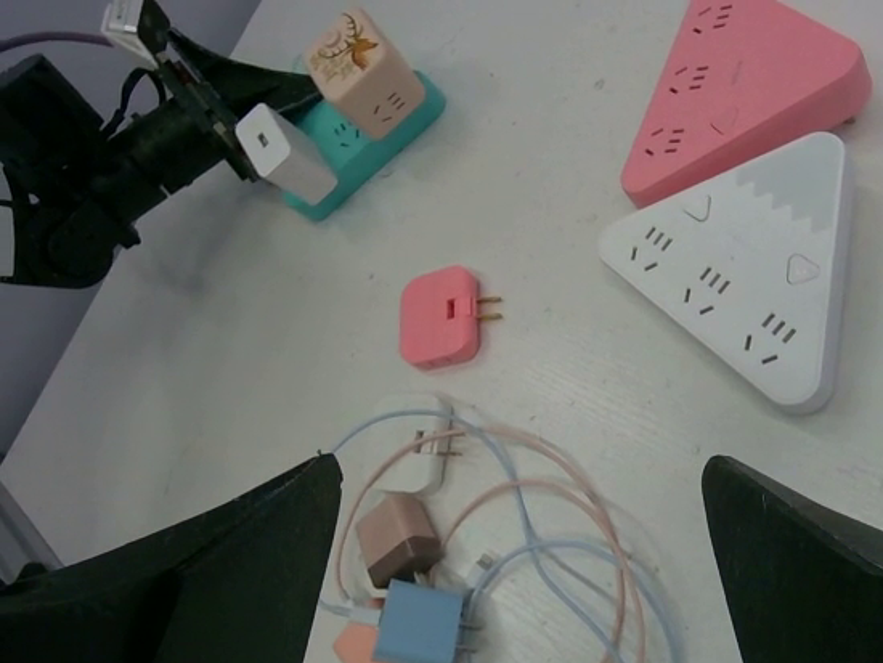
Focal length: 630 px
Question: If this photo were rotated 180 degrees, would the beige cube plug at x=362, y=76 end up to the left or right of the white power strip at x=740, y=256?
Answer: right

Question: If the image's left-right axis were kept as is, which side of the beige cube plug at x=362, y=76 would the white power strip at x=740, y=256 be on: right or left?
Answer: right

